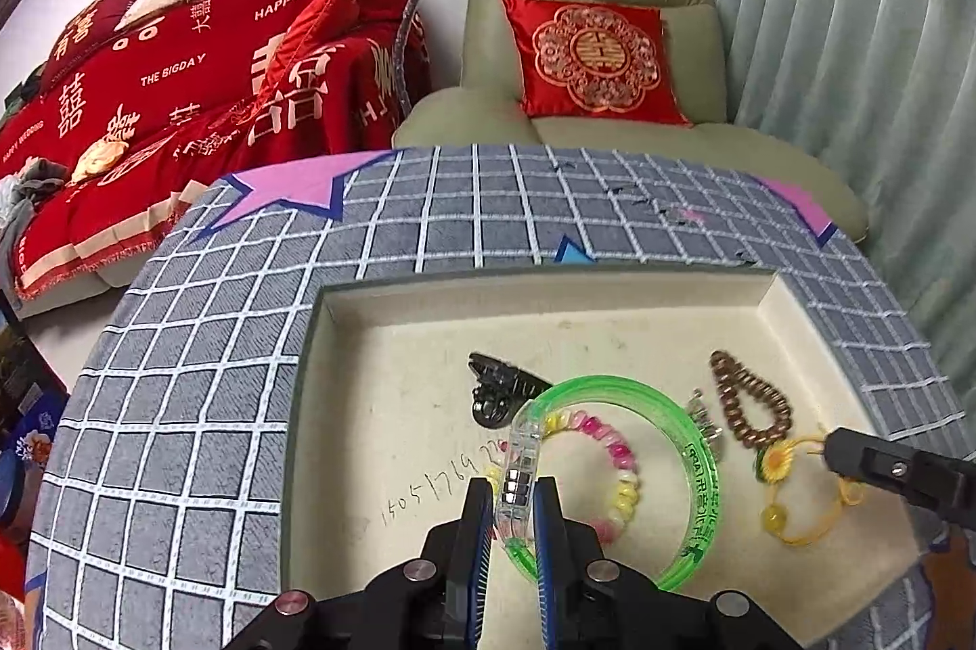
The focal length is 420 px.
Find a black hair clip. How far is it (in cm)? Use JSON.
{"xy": [499, 387], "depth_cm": 18.9}
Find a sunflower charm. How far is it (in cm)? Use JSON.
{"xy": [777, 462], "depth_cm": 17.5}
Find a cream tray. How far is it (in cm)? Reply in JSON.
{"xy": [374, 340], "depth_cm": 21.8}
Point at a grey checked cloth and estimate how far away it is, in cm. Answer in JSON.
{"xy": [191, 408], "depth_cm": 18.5}
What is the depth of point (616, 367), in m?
0.218
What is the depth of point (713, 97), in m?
0.896
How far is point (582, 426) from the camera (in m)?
0.192
